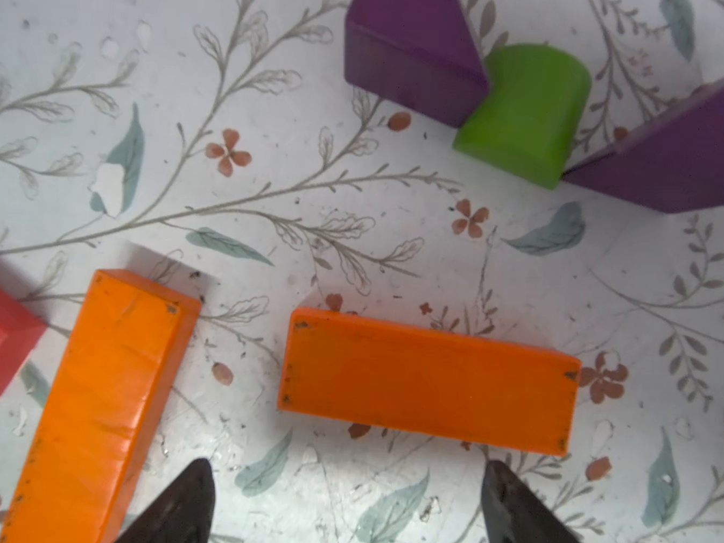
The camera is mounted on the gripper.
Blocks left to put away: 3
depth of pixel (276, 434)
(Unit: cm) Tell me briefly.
Depth: 12.2 centimeters.
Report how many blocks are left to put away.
3 blocks
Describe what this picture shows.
Orange, purple, green and red blocks lie on a pale surface printed with leaves and flowers, with dark gripper fingertips at the bottom edge.
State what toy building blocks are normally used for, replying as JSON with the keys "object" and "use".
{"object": "toy building blocks", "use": "stacking and building structures in play"}
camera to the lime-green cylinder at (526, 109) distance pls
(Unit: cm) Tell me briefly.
Estimated at 10.8 centimeters.
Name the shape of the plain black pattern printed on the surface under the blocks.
Not plain black; it's a multicoloured floral pattern.
